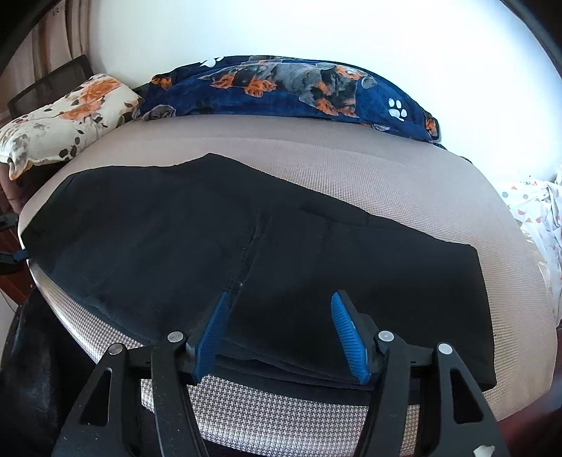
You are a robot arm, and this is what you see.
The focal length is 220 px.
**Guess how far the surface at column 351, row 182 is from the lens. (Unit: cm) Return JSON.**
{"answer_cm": 27.0}

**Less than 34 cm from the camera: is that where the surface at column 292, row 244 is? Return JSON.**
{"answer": true}

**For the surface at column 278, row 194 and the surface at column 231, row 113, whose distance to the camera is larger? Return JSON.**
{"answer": "surface at column 231, row 113"}

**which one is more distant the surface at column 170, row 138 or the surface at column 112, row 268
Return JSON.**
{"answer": "surface at column 170, row 138"}

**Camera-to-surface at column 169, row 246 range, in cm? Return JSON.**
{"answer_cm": 17.2}

